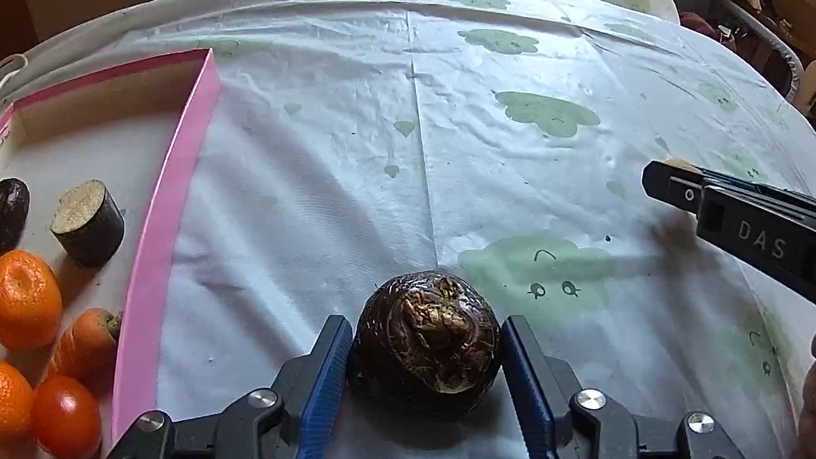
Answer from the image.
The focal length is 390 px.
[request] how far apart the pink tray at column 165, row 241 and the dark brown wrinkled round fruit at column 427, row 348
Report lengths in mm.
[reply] 109
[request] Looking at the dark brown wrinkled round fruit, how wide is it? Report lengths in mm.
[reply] 43
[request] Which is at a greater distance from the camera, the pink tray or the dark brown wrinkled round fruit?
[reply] pink tray
